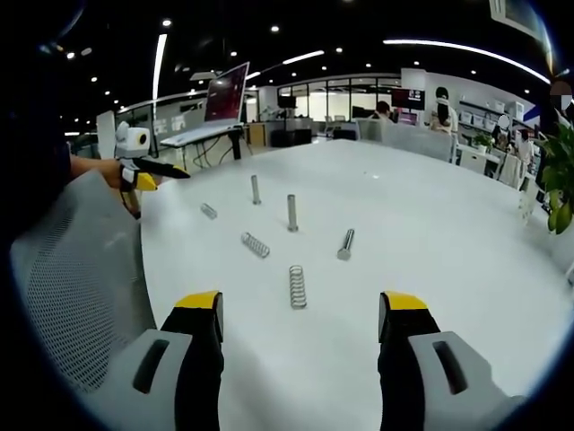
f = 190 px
distance from camera to the point at (291, 208), in inches? The point at (291, 208) appears at a camera distance of 10.8 inches.
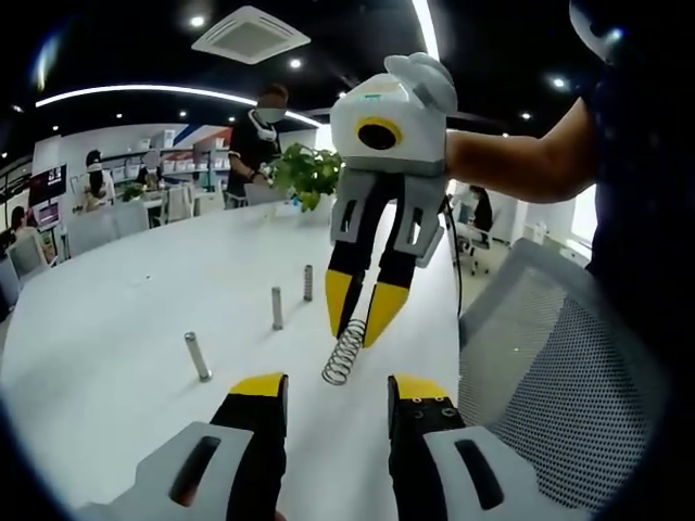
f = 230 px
distance from camera to the point at (204, 315), in inches? The point at (204, 315) appears at a camera distance of 11.6 inches.
